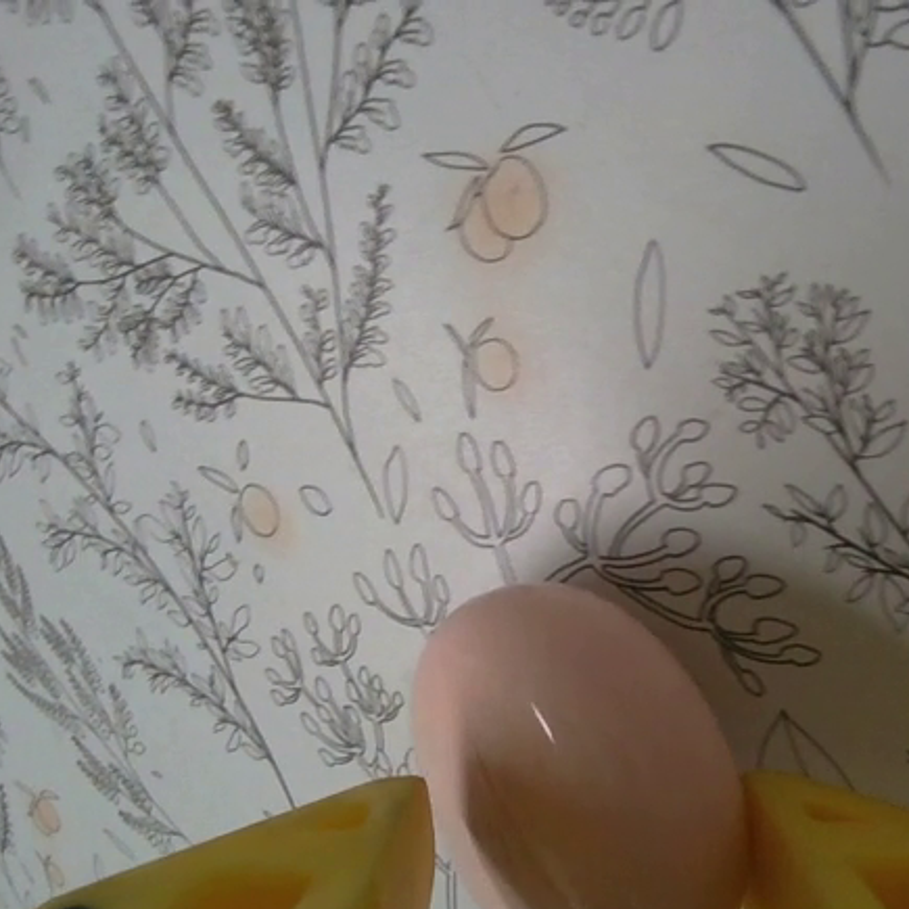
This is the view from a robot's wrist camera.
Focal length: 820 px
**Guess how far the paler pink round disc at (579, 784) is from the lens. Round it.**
Roughly 0.08 meters.

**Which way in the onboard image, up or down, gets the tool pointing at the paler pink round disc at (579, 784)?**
Move up in the image.

